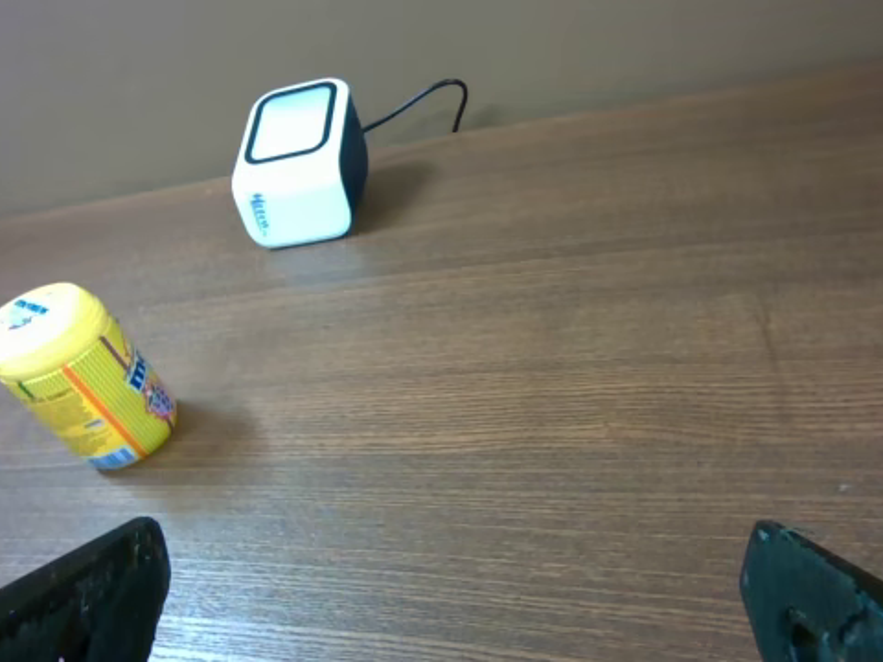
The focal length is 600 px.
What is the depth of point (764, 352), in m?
0.280
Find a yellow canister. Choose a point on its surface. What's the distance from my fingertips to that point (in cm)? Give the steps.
Where the fingertips would meet: at (454, 548), depth ≈ 9.5 cm
Yellow canister: at (59, 352), depth ≈ 27.4 cm
Ahead = object depth − fingertip depth = 27.4 − 9.5 = 17.9 cm
Right of the fingertips ≈ -18.4 cm
Down from the fingertips ≈ -2.4 cm
Total distance = √(ahead² + right² + down²) = √(17.9² + (-18.4)² + (-2.4)²) = 25.8 cm
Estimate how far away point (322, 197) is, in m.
0.445
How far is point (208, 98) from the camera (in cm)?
60.7
